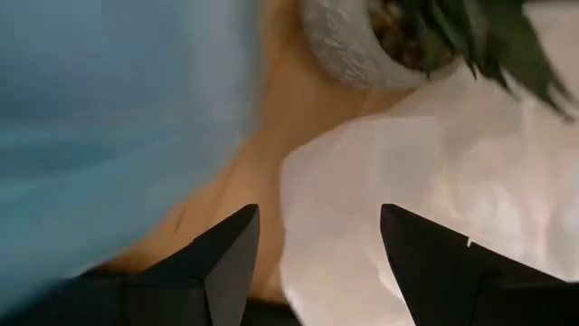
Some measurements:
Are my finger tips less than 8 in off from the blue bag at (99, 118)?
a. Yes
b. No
a. Yes

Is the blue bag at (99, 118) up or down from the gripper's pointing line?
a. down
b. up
b. up

